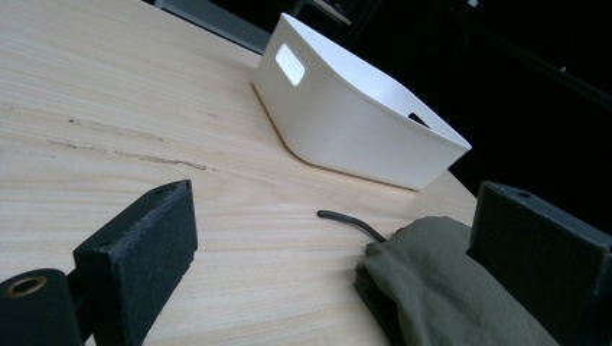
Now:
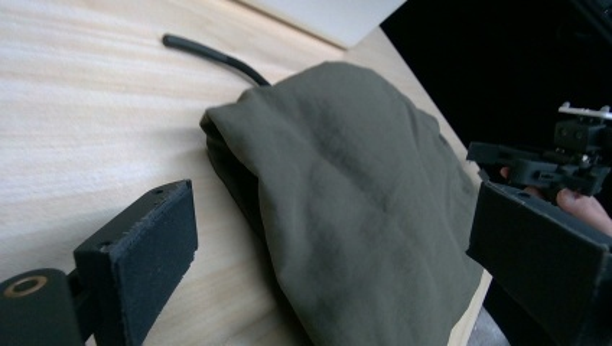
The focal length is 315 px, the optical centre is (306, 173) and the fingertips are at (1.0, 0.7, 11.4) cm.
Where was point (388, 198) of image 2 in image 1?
[479, 317]
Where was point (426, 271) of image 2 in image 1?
out of view
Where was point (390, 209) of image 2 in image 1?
[483, 326]
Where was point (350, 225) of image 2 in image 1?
[457, 336]
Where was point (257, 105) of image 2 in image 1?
[387, 256]
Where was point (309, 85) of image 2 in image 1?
[413, 239]
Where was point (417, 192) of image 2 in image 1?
[503, 314]
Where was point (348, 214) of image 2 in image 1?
[455, 328]
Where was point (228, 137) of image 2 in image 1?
[376, 278]
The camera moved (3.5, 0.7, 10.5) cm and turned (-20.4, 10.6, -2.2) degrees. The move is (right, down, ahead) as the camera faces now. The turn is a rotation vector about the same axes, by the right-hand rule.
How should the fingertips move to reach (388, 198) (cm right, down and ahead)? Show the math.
Match in image 1: (479, 317)
Lens distortion: small
Without the rotation = (479, 317) rotated by (20.4, -10.6, 2.2) degrees = (395, 195)
Shift in x = 395 - 388 = 7 px, too small to triangulate
Estimated depth ≈ 15.3 cm
Right of the camera = (x - centre x) * depth / focal length = (388 - 306) * 15.3 / 315 = 4.0 cm
Down from the camera = (y - centre y) * depth / focal length = (198 - 173) * 15.3 / 315 = 1.2 cm
Offset = (right, down, depth) - fingertips = (4.0, 1.2, 15.3) - (1.0, 0.7, 11.4) = (3.0, 0.5, 3.9) cm
Would the fingertips close on that exact spot? no
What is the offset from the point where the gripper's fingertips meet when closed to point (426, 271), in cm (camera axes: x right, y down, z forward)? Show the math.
Match in image 1: out of view, so can't triangulate
Estimated depth ≈ 14.5 cm
Right of the camera = (x - centre x) * depth / focal length = (426 - 306) * 14.5 / 315 = 5.5 cm
Down from the camera = (y - centre y) * depth / focal length = (271 - 173) * 14.5 / 315 = 4.5 cm
Offset = (right, down, depth) - fingertips = (5.5, 4.5, 14.5) - (1.0, 0.7, 11.4) = (4.5, 3.8, 3.1) cm
Would the fingertips close on that exact spot? no
